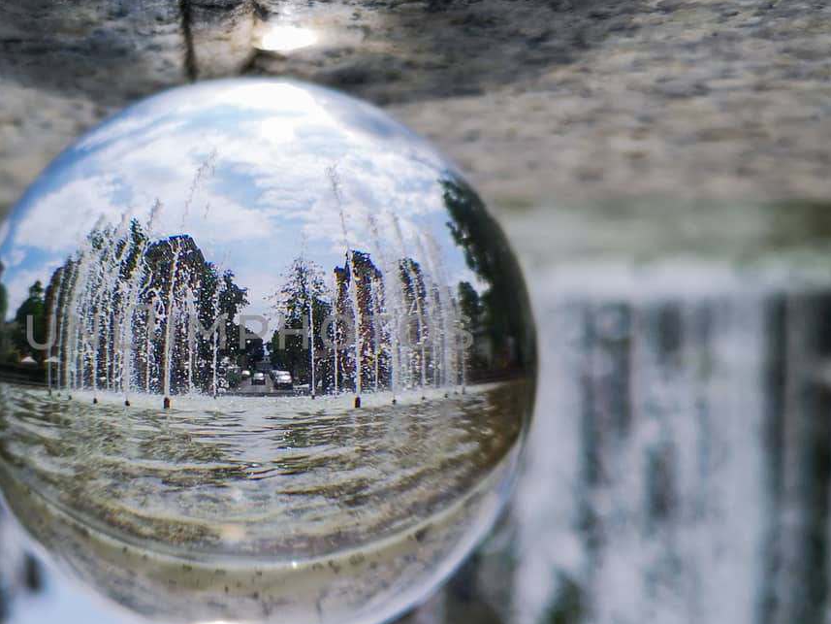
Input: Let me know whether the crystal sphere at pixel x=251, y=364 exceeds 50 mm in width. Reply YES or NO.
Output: YES
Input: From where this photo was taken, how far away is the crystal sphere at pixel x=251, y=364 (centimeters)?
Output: 18.1 cm
